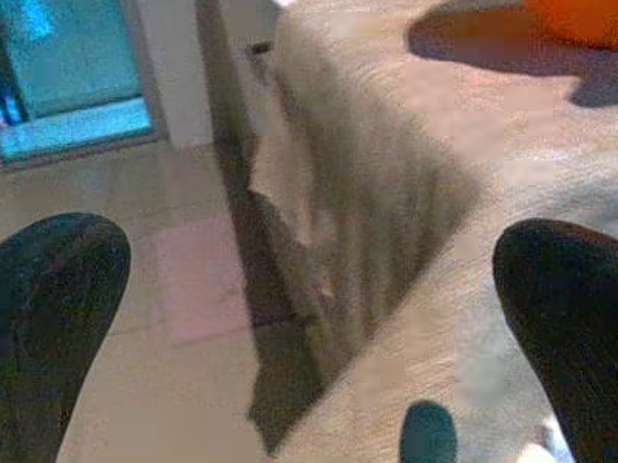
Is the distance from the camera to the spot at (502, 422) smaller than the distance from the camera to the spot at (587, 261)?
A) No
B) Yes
A)
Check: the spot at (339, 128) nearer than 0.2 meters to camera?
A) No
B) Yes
A)
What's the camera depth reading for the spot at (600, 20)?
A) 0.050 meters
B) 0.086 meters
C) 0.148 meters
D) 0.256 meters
D)
